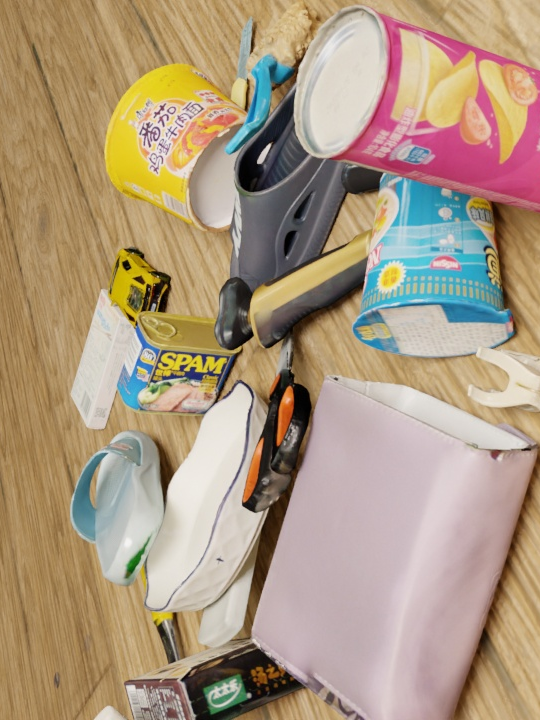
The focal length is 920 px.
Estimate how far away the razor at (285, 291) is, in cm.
73.6
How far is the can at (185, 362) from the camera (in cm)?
88.4
